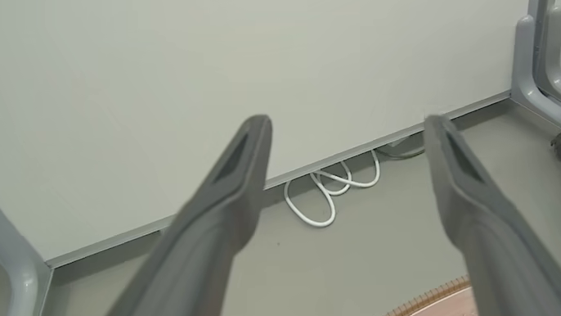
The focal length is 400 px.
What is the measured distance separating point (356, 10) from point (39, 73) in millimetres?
437

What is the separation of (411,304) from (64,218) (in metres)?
0.54

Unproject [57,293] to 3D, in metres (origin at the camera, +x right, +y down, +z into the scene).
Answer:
(-0.373, 0.226, 0.789)

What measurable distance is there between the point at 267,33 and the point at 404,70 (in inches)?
10.17

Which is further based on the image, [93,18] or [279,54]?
[279,54]

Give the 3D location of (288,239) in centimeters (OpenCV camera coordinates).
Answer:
(1.6, 14.1, 74.1)

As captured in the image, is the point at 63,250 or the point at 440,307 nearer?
the point at 440,307

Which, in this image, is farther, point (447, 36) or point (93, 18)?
point (447, 36)

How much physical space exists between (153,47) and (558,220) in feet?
2.23

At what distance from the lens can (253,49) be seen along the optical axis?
0.60 m

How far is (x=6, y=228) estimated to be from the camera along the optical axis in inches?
26.72

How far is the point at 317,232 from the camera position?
2.407 feet

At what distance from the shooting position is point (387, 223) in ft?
2.31

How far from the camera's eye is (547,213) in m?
0.62

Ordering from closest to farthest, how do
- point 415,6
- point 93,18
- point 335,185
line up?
point 93,18
point 415,6
point 335,185

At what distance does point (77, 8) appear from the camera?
1.708 ft

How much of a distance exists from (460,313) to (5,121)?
618mm

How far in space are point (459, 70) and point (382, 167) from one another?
0.816 feet

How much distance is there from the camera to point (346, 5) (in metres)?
0.58

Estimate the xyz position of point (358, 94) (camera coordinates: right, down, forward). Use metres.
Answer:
(0.135, -0.110, 0.685)

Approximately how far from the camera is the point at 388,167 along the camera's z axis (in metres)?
0.81

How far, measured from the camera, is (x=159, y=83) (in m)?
0.60

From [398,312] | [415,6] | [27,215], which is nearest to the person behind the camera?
[398,312]
